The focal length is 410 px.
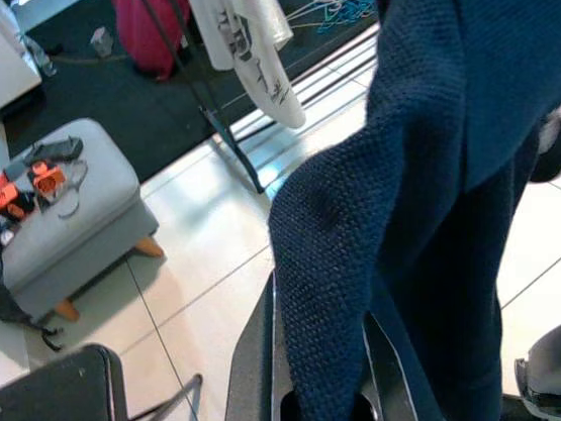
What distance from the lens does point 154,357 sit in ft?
3.67

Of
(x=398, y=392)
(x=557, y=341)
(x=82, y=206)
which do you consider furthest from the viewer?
(x=82, y=206)

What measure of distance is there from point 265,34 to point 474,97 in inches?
41.58

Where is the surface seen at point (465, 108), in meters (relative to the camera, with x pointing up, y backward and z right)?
(0.020, -0.079, 0.035)

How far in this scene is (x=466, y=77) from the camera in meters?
0.07

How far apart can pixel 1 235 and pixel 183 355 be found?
568 millimetres

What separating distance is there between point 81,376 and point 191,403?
13.19 inches

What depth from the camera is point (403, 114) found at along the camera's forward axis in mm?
67

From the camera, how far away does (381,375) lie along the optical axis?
6.8 centimetres

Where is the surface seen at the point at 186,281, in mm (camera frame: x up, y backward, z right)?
(-216, -1254, -288)

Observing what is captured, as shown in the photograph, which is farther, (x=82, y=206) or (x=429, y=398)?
(x=82, y=206)

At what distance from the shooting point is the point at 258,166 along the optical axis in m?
1.49

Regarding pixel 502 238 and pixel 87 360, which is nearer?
pixel 502 238

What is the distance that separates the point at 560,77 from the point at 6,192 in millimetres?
1223

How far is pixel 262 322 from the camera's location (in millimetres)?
75

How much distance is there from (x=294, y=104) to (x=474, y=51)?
1194 millimetres

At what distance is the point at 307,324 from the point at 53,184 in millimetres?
1206

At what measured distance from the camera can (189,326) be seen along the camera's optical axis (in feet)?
3.77

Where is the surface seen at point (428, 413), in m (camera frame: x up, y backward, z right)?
(-0.032, -0.065, 0.023)

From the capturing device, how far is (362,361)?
0.07 meters

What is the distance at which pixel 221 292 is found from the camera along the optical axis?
119.0 centimetres

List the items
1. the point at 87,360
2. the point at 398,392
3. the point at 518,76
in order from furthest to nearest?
the point at 87,360 > the point at 518,76 > the point at 398,392
